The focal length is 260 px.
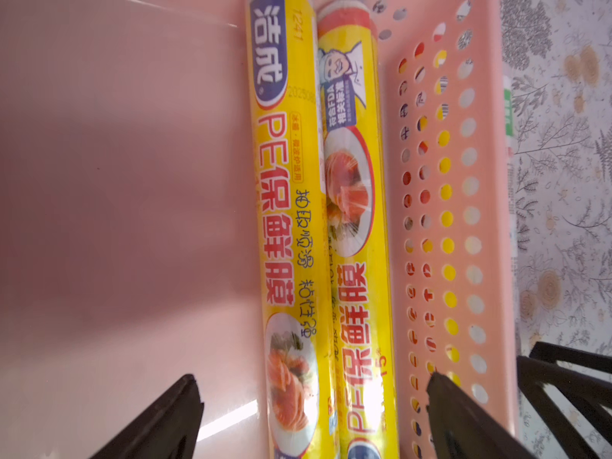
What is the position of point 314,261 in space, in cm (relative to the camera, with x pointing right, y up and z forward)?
(0.5, -1.6, 13.3)

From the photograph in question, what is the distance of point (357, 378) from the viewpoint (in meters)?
0.14

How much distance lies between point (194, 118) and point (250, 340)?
12.6 centimetres

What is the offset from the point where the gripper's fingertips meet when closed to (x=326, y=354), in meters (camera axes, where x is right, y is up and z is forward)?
(0.006, -0.009, 0.040)

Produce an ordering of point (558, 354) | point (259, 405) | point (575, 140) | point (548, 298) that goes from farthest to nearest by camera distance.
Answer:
point (575, 140) → point (548, 298) → point (558, 354) → point (259, 405)

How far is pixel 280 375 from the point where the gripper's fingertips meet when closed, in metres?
0.04

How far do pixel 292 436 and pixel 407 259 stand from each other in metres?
0.12

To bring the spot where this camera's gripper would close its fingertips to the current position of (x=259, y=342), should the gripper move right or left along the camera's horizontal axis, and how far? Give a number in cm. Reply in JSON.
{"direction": "left", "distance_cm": 3.3}

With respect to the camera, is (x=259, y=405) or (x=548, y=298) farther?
(x=548, y=298)

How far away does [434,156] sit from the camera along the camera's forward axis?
15.3cm

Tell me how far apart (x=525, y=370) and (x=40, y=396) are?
0.903ft

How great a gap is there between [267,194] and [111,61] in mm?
103

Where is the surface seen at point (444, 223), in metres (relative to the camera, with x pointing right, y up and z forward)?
(0.083, 0.003, 0.149)

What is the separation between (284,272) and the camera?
13.1 cm

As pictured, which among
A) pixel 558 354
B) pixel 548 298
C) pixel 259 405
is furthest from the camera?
pixel 548 298

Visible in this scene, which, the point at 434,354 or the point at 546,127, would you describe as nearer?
the point at 434,354

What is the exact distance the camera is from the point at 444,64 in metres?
0.14

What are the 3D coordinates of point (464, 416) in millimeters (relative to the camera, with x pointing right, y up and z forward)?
(45, -49, 69)

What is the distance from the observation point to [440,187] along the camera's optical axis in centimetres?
15.1

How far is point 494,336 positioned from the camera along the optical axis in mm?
126

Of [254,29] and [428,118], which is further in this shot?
[428,118]

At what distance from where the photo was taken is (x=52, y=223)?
0.13m

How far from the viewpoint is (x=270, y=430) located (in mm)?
136

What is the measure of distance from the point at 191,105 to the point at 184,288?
97mm

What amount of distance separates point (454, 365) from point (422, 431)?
0.192 feet

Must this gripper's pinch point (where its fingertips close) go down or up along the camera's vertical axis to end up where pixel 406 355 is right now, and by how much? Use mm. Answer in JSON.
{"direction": "down", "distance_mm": 31}

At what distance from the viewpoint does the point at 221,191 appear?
0.15m
